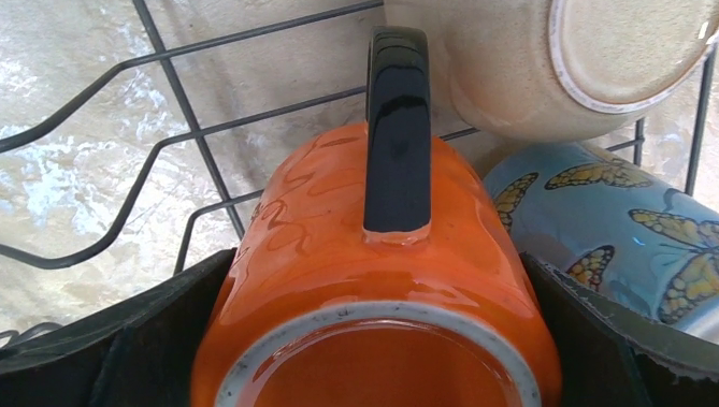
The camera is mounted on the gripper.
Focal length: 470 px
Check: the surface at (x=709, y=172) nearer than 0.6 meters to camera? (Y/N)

Y

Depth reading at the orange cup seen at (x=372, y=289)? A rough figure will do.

Around 0.08 meters.

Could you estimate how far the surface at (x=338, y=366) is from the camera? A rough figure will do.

Close to 0.09 meters.

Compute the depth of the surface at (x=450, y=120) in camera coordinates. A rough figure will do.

The camera is 0.21 meters from the surface at (x=450, y=120).

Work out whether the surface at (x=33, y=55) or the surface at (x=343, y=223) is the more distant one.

That's the surface at (x=33, y=55).

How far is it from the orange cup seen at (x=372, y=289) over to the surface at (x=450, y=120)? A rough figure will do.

About 0.14 meters, straight-line.

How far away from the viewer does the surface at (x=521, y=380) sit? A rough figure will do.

Maybe 0.09 meters.

